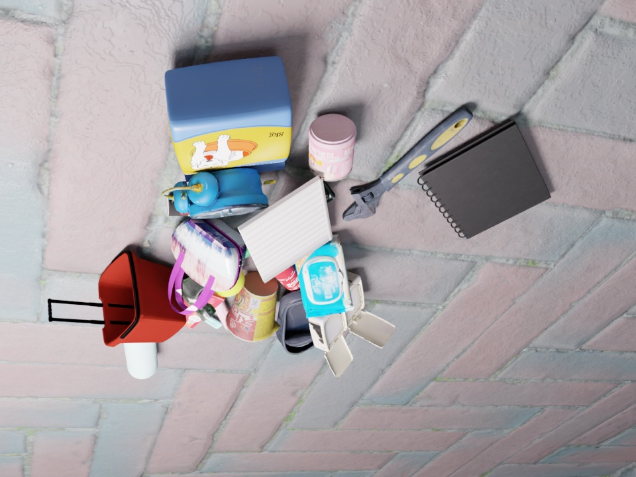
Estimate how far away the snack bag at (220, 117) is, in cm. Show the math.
Opposite edges: (168, 117), (292, 117)
Real size ≈ 17.0 cm
Size in pixels = 292 - 168 = 124 px
Focal length ≈ 610 px
Distance = focal length · real size / size in pixels = 610 · 17.0 / 124 = 83.6 cm
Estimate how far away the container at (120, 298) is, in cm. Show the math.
Opposite edges: (48, 317), (185, 317)
Real size ≈ 23.5 cm
Size in pixels = 185 - 48 = 137 px
Distance = focal length · real size / size in pixels = 610 · 23.5 / 137 = 104.6 cm
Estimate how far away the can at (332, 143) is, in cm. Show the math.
Opposite edges: (332, 113), (332, 182)
Real size ≈ 10.0 cm
Size in pixels = 182 - 113 = 69 px
Distance = focal length · real size / size in pixels = 610 · 10.0 / 69 = 88.4 cm
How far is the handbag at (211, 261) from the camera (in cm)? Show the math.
Opposite edges: (190, 219), (190, 314)
Real size ≈ 15.8 cm
Size in pixels = 314 - 219 = 95 px
Distance = focal length · real size / size in pixels = 610 · 15.8 / 95 = 101.5 cm
